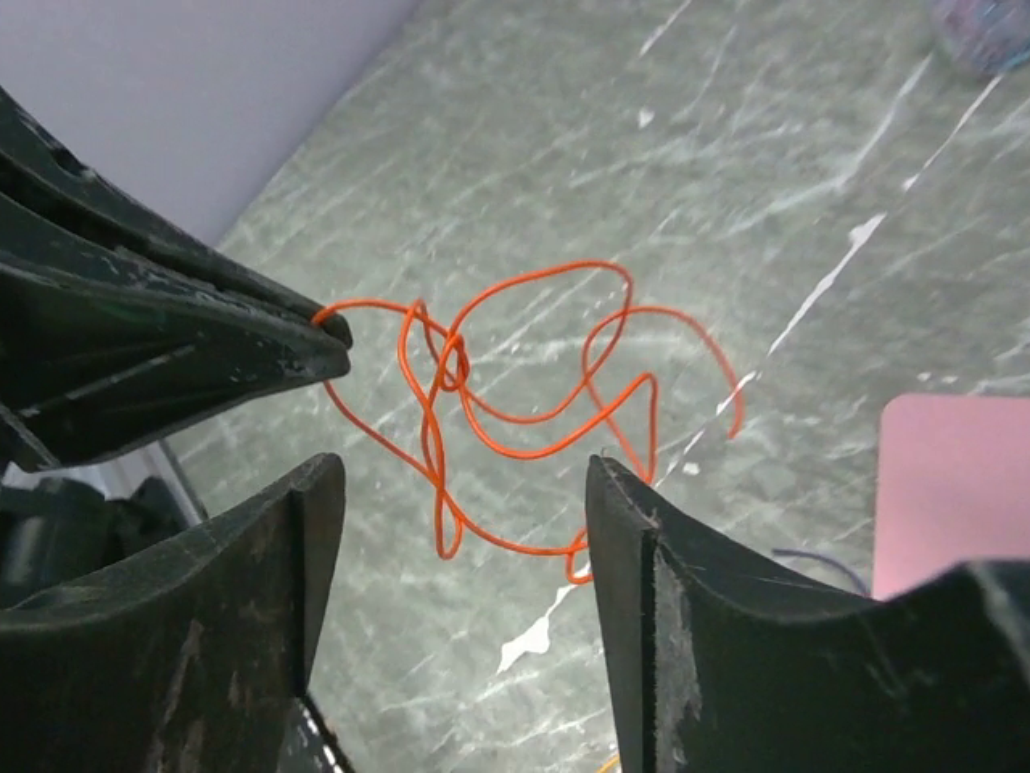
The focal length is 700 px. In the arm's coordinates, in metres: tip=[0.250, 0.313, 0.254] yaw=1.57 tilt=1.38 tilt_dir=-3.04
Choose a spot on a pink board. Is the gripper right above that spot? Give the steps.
Pink board: at (1016, 479)
Spot straight below the gripper: (707, 631)
Offset right in the picture ≈ 0.144 m
Offset up in the picture ≈ 0.053 m
Picture right, in the arm's axes = (cos(yaw), sin(yaw)) = (cos(1.57), sin(1.57)) = (0.001, 1.000)
Picture up, in the arm's axes = (-sin(yaw), cos(yaw)) = (-1.000, 0.001)
Move = offset right × picture right + offset up × picture up = 0.144 × (0.001, 1.000) + 0.053 × (-1.000, 0.001) = (-0.053, 0.144) m
Target = tip + move = (0.250, 0.313) + (-0.053, 0.144) = (0.197, 0.457) m
Distance to move = √((-0.053)² + 0.144²) = 0.153 m
Lined up (within 0.02 m)? 0.153 ≥ 0.02, so no
